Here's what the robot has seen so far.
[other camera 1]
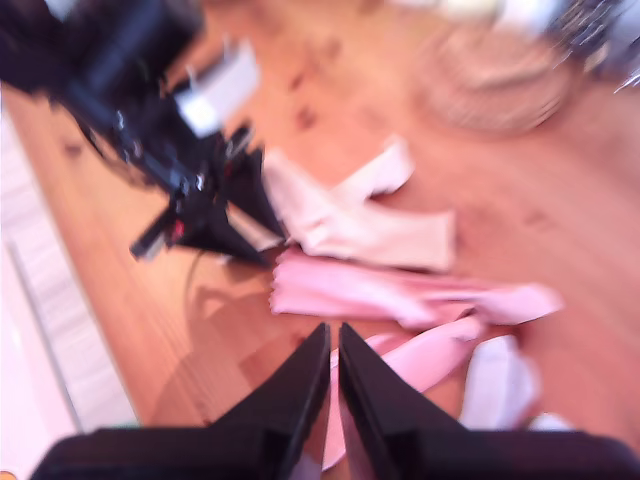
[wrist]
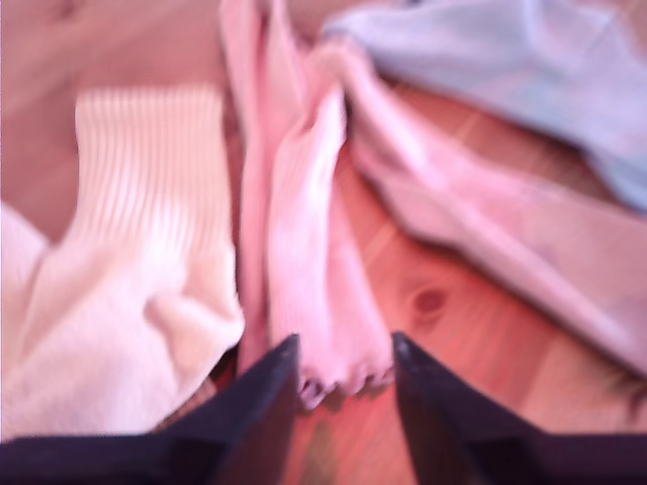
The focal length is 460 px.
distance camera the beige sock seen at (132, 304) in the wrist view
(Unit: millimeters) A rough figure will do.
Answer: 161 mm
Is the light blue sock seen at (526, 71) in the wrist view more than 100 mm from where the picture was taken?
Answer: yes
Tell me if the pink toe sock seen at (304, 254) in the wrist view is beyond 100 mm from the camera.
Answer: yes
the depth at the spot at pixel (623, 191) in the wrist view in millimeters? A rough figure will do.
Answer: 252 mm
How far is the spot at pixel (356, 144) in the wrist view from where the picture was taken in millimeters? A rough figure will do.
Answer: 248 mm
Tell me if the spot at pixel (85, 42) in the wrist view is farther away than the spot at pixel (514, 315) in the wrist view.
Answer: yes
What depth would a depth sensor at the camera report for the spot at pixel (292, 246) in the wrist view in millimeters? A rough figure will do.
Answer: 193 mm
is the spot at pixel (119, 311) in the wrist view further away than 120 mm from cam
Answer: yes
